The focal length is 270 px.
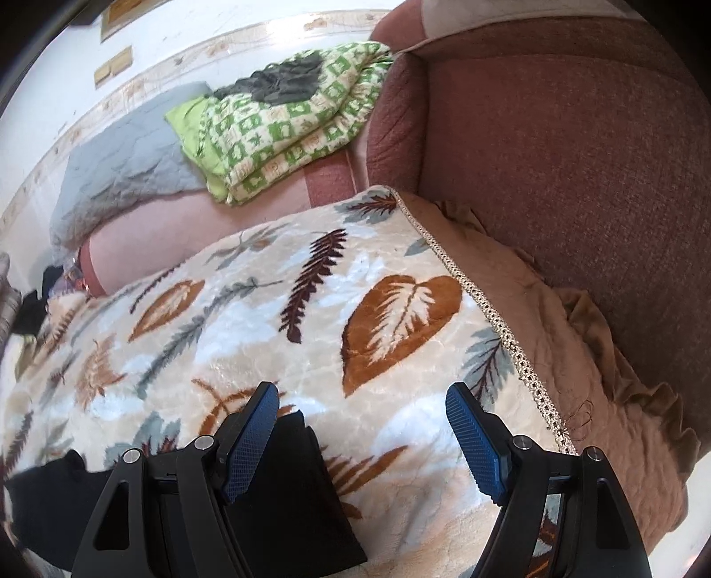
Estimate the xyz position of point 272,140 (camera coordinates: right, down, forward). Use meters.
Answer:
(-0.151, -0.311, 0.400)

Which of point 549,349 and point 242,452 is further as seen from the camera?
point 549,349

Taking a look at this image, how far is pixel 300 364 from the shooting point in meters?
0.25

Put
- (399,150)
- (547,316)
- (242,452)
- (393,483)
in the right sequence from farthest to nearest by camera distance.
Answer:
(399,150), (547,316), (393,483), (242,452)

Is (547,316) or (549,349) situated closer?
(549,349)

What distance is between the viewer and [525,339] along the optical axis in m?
0.22

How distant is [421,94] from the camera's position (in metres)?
0.44

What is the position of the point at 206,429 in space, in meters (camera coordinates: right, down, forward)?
(-0.122, 0.093, 0.183)

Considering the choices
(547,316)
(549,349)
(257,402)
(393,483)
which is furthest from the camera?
(547,316)

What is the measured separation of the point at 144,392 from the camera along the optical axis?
0.24 m

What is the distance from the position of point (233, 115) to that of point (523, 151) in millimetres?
491

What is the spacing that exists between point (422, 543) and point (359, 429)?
0.326ft

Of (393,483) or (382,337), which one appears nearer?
(393,483)

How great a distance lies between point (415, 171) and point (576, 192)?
0.42 m

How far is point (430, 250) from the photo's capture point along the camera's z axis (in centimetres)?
35.8

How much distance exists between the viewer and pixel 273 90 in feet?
1.24

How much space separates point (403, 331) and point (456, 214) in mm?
299

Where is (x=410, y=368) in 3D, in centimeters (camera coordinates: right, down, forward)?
(4.5, 4.6, 22.8)

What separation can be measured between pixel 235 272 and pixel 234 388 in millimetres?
229

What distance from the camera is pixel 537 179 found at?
26.2 centimetres

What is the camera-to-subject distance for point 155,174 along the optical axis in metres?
0.42

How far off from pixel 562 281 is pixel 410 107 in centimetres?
47.0

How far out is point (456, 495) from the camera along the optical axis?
0.14 meters
